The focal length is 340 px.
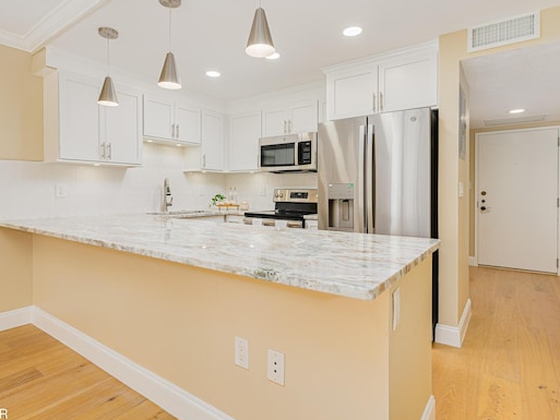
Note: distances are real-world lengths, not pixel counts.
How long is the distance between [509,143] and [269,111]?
11.9ft

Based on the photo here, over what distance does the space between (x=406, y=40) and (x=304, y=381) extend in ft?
8.52

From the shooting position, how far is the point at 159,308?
1783 mm

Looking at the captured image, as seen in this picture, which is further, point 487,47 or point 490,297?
point 490,297

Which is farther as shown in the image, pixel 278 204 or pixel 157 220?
pixel 278 204

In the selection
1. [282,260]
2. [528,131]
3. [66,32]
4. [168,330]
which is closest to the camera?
[282,260]

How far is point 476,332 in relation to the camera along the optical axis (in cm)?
293

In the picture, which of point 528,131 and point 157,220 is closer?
point 157,220

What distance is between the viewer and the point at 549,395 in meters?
2.02

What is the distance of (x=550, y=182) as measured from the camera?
484 centimetres

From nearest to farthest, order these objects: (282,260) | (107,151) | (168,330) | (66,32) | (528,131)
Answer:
(282,260), (168,330), (66,32), (107,151), (528,131)

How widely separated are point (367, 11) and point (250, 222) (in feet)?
7.99

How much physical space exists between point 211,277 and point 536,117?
4.94 meters

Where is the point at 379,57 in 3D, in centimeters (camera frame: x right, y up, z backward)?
(86, 133, -294)

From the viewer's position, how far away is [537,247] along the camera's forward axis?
16.3 ft

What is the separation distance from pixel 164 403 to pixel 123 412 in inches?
8.1

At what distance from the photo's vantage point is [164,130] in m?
3.75

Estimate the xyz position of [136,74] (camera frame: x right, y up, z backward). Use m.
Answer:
(-1.47, 1.39, -3.40)

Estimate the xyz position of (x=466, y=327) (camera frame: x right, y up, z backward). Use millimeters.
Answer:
(1598, -1009, -3000)

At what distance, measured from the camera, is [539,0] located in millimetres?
2175

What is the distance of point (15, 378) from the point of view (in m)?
2.07

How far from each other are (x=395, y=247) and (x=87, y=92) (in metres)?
2.98

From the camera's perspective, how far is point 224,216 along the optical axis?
14.1 ft
